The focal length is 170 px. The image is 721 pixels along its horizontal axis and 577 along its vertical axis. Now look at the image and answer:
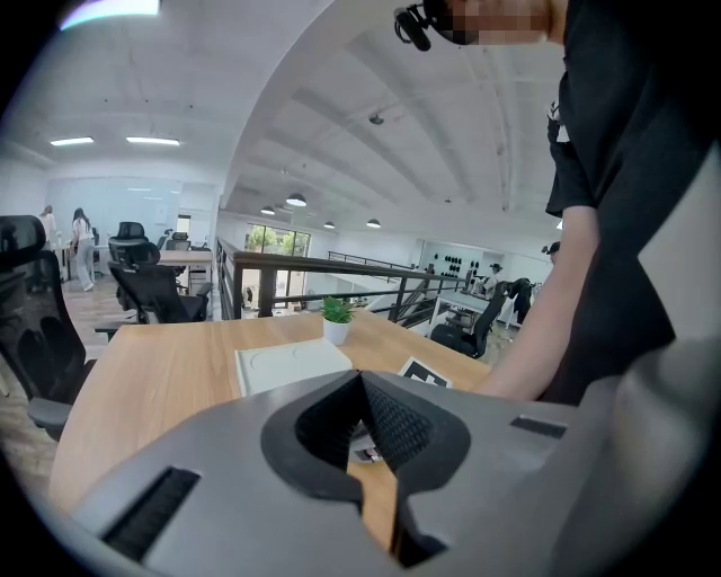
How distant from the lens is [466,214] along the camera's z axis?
15.896 ft

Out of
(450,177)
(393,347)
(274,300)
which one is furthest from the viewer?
(450,177)

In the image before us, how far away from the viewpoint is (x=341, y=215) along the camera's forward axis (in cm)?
619.6

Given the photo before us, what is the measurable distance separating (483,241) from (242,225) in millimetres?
8230

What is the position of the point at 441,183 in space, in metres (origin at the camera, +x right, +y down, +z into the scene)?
(2.285, -3.031, 4.112)

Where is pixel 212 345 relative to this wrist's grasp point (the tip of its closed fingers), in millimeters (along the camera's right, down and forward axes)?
(-478, 124, 316)

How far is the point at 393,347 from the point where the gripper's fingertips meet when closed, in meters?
0.619

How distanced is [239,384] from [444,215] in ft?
21.115

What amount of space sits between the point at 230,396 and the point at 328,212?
21.973 ft

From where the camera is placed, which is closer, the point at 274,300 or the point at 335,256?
the point at 274,300

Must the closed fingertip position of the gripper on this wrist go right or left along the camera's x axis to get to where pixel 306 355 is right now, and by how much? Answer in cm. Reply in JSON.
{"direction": "left", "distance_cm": 14.3}

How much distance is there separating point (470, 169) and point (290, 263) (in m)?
4.648

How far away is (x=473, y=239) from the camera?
16.007 ft

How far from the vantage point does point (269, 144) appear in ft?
10.092

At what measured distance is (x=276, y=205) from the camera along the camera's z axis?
5.591 m

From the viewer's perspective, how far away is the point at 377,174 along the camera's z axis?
4.317 meters

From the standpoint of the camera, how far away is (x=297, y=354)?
0.401m

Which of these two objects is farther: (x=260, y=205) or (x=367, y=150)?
(x=260, y=205)

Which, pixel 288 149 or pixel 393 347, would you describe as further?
pixel 288 149

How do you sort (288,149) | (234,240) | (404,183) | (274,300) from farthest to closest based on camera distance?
(234,240) > (404,183) > (288,149) > (274,300)

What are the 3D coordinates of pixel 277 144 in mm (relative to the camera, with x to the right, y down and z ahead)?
(-1987, -3488, 3117)

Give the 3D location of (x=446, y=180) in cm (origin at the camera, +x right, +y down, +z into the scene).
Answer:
(236.8, -299.7, 392.5)

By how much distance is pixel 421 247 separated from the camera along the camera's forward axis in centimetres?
574.6

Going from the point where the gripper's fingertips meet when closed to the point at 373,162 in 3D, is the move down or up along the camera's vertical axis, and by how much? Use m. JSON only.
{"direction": "up", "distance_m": 3.357}

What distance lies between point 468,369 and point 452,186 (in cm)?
530.6

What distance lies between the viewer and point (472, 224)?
15.808 ft

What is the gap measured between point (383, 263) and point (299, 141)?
449.7 cm
